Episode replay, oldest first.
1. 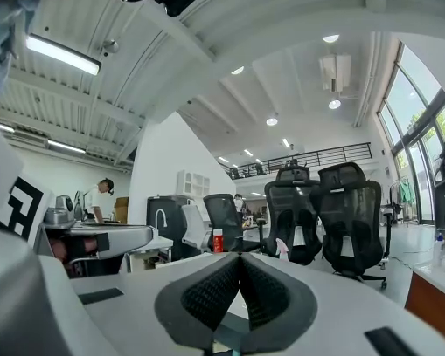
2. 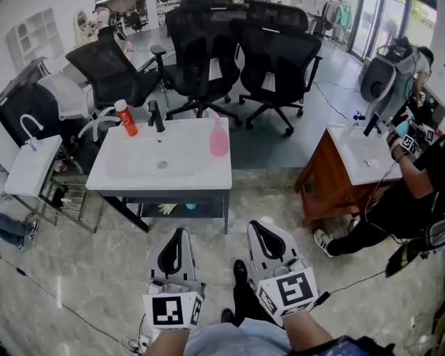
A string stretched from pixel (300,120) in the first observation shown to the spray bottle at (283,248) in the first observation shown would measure 21 feet.
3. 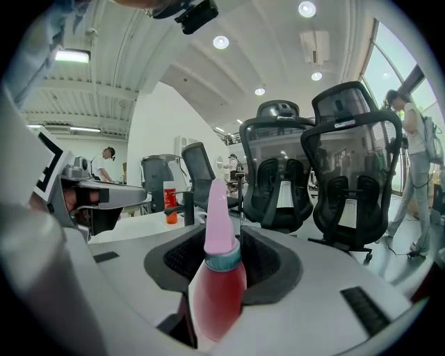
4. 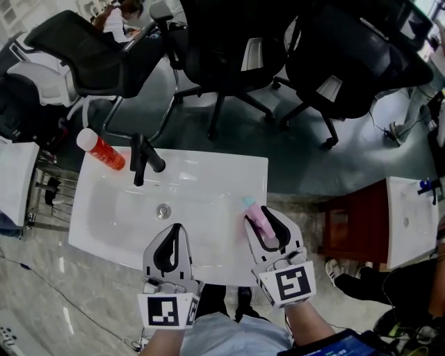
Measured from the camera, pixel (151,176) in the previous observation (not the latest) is 5 feet away.
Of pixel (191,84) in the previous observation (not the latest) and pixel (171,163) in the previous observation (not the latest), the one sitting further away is pixel (191,84) in the previous observation (not the latest).
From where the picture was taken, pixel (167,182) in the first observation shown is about 10 feet away.
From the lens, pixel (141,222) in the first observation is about 6 feet away.
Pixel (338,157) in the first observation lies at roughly 13 feet from the camera.
